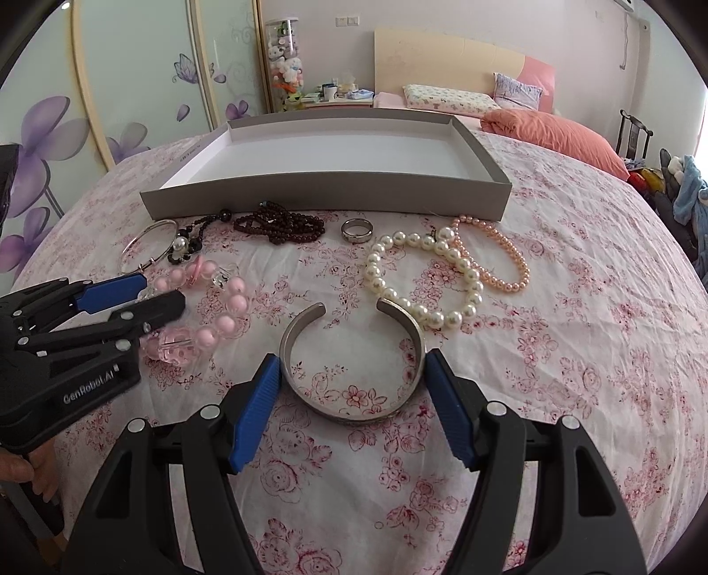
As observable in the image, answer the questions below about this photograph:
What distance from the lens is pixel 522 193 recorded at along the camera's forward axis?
0.227 meters

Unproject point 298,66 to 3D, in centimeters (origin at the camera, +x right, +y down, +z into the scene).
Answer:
(-40.6, -164.4, 151.2)

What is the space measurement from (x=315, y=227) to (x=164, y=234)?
0.147 metres

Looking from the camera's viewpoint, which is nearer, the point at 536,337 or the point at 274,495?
the point at 274,495

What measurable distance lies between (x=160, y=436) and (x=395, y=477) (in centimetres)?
8.9

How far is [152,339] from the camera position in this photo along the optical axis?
0.130 metres

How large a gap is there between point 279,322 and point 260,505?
94 millimetres

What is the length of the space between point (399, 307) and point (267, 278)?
0.081m

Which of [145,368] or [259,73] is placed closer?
[145,368]

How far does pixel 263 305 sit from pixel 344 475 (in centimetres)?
9.9

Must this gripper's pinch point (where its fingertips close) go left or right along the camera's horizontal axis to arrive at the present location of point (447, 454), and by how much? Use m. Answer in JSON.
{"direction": "right", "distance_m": 0.039}

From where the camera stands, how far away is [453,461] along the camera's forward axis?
92mm

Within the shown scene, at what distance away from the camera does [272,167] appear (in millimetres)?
261

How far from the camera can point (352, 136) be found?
30.8 centimetres

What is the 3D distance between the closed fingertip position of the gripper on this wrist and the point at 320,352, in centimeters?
1.8

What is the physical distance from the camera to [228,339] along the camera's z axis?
0.134 m

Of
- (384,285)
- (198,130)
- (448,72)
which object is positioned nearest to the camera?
(384,285)

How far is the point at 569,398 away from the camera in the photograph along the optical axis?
0.334 feet

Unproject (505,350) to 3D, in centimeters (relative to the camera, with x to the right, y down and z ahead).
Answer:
(7.9, 3.3, 12.5)

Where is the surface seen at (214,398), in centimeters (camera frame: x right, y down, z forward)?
(-6.7, 5.4, 11.3)

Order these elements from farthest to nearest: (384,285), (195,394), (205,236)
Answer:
(205,236) > (384,285) > (195,394)

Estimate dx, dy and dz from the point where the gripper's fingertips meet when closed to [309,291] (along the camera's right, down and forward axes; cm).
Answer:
(-2.6, -3.4, 2.5)

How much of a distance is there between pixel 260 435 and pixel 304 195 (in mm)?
162

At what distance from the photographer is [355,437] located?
4.06 inches

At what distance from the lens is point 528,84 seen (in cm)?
135.0

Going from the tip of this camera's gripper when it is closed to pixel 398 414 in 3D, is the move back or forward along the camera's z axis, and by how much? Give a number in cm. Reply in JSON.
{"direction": "back", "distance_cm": 2.0}

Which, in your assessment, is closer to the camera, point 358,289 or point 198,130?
point 358,289
